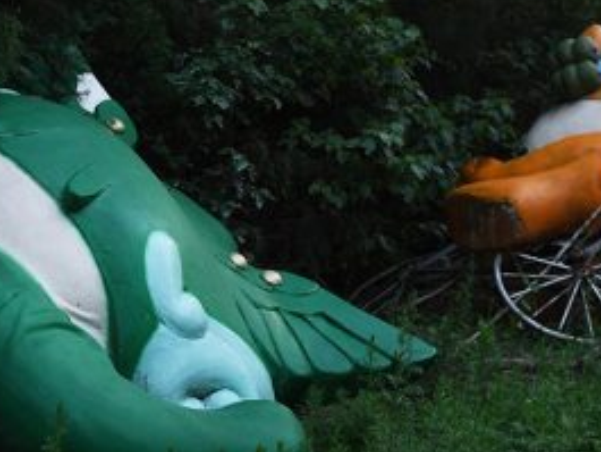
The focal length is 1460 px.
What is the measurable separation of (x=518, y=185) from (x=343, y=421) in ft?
8.24

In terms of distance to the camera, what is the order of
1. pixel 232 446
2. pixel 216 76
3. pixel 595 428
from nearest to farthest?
pixel 232 446, pixel 595 428, pixel 216 76

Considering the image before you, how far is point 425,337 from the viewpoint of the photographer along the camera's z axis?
686 centimetres

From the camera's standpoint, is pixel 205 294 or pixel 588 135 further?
pixel 588 135

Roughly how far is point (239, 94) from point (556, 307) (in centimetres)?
203

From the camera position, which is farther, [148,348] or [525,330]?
[525,330]

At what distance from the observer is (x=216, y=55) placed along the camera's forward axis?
7266mm

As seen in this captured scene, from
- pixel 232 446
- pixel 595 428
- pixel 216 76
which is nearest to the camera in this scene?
pixel 232 446

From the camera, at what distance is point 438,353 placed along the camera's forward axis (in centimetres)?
658

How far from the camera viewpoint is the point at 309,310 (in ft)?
20.0

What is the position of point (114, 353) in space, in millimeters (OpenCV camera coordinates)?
(-668, 456, 5196)

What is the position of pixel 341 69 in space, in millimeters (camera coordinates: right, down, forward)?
(207, -803, 7577)

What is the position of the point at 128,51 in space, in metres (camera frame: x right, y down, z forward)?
(-0.85, -0.86, 7.19)

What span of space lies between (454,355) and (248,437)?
6.78 feet

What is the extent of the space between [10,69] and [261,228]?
2.26 m

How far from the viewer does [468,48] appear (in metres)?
9.22

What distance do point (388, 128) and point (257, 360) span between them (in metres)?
2.53

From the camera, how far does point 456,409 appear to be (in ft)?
18.2

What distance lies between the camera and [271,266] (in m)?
7.74

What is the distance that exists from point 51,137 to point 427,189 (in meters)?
3.12

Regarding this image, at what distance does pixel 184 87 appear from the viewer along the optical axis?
7.05 m

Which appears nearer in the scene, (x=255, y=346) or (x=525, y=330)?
(x=255, y=346)

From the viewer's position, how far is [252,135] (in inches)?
298
